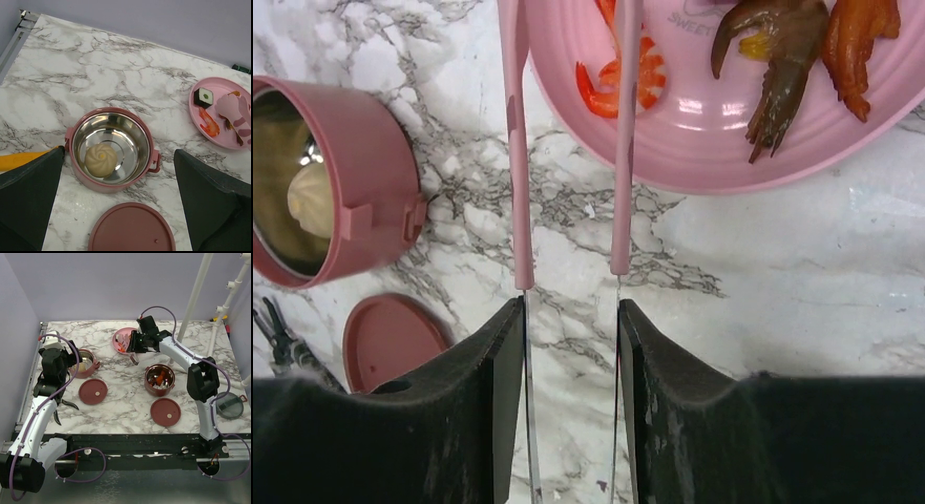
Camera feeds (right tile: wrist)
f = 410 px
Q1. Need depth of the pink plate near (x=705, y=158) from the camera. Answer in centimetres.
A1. Roughly 21 centimetres.

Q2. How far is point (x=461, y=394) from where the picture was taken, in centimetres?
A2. I'd estimate 7 centimetres.

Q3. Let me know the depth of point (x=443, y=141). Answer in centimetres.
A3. I'd say 29 centimetres.

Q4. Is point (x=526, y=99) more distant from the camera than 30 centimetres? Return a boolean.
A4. false

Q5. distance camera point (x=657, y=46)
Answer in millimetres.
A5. Its depth is about 209 millimetres.

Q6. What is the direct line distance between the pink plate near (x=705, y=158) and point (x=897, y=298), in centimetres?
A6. Somewhere around 11 centimetres.

